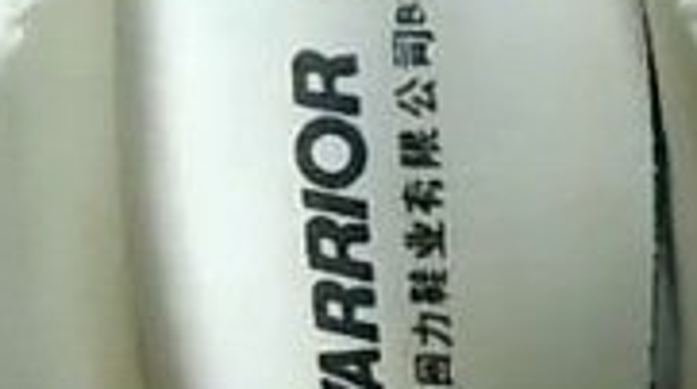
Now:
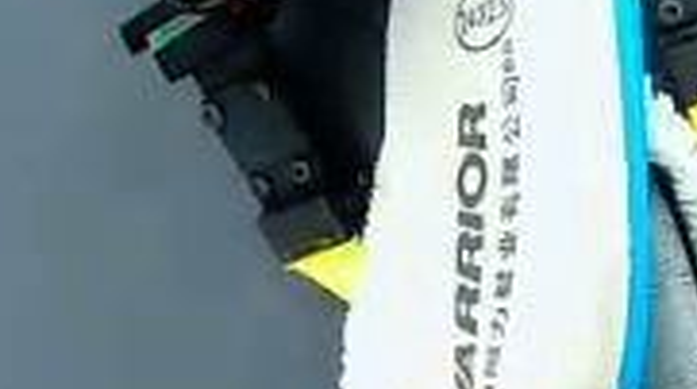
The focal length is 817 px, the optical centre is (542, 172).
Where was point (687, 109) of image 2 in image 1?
out of view
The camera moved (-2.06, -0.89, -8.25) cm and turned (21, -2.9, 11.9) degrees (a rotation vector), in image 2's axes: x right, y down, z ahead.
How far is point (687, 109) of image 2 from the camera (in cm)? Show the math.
Same point in image 1: out of view, so can't triangulate
Estimated depth ~ 16.0 cm
